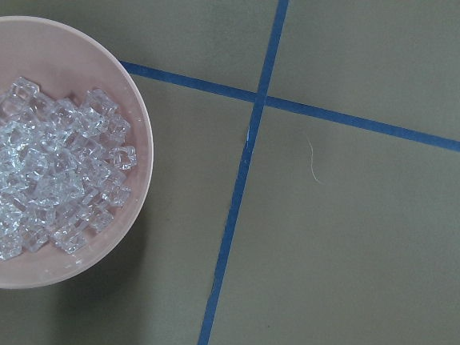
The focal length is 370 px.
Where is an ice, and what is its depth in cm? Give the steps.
Position in the image: (38, 176)
Edge pixels: (42, 93), (42, 245)
Apparent size = 245 - 93 = 152 px
True size ≈ 13.8 cm
Distance from the camera = focal length × true size / apparent size = 370 × 13.8 / 152 = 33.6 cm
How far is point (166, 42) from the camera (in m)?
0.370
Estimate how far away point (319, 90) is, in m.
0.373
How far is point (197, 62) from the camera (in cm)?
37.1
